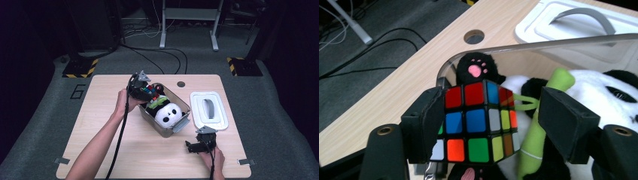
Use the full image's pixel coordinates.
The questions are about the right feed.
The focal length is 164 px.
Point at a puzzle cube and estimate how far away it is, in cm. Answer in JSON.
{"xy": [477, 121], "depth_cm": 11.2}
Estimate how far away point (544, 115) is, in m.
0.093
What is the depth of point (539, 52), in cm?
18.2
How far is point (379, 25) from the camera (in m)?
1.551
